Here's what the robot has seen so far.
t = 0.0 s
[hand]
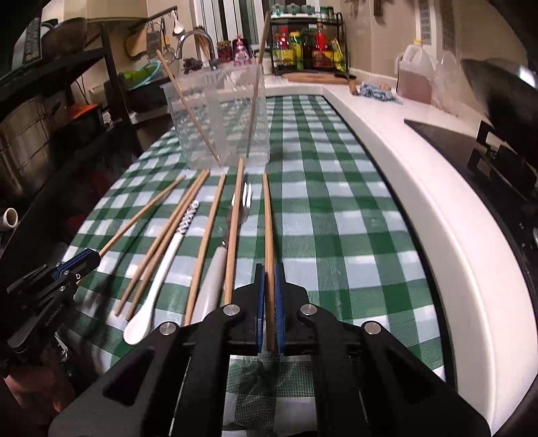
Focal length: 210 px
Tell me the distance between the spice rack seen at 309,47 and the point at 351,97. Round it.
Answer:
~72 centimeters
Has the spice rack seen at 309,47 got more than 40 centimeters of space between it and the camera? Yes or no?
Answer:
yes
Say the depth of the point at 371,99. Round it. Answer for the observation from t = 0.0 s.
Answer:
~43 centimeters
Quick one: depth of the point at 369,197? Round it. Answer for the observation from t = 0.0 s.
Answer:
~23 centimeters
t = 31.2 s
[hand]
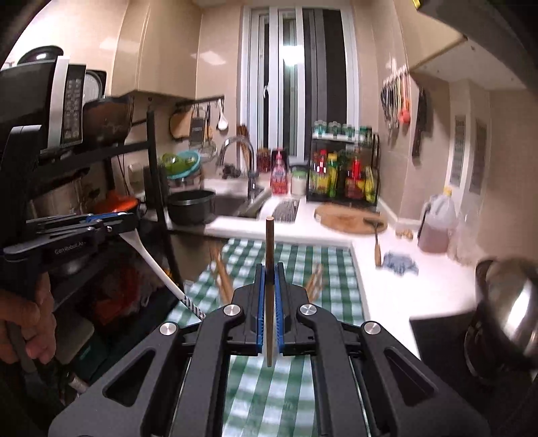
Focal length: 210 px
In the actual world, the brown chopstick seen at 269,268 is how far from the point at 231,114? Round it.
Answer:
~131 centimeters
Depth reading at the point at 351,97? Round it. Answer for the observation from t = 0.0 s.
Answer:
~44 centimeters
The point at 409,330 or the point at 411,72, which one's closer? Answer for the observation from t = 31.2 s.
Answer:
the point at 409,330
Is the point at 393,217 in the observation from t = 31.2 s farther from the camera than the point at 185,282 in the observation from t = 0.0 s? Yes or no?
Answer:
yes
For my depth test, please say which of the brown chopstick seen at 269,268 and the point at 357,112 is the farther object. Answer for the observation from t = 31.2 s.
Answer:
the point at 357,112
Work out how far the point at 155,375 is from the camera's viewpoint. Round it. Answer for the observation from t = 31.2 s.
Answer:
~4 centimeters
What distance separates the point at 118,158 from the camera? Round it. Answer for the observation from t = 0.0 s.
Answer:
~77 centimeters
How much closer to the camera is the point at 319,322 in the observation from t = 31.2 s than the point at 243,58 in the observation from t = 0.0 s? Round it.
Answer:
82 centimeters
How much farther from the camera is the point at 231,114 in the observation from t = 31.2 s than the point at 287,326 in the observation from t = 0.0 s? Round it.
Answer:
112 centimeters
